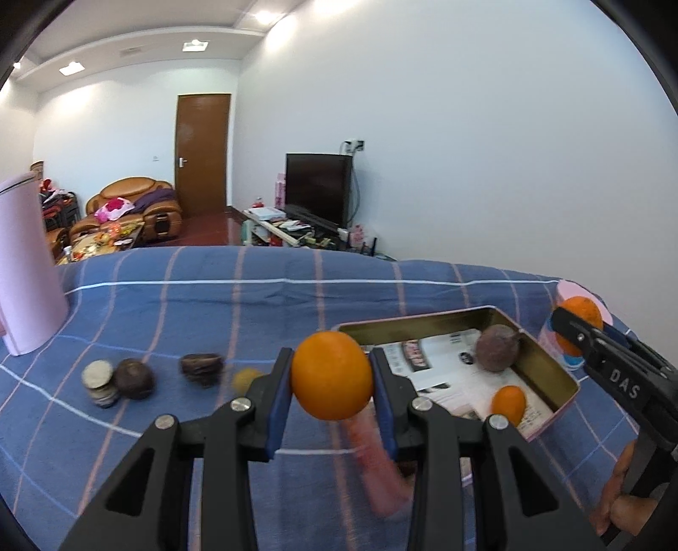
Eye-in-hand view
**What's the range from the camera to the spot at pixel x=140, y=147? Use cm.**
Roughly 262.8 cm.

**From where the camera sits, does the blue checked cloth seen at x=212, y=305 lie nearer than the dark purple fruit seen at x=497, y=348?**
no

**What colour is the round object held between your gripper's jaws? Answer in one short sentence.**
It is orange.

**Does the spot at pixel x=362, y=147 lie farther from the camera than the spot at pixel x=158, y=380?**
yes

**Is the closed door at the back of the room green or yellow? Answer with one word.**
Brown

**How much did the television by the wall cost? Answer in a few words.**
Can't tell from the photo.

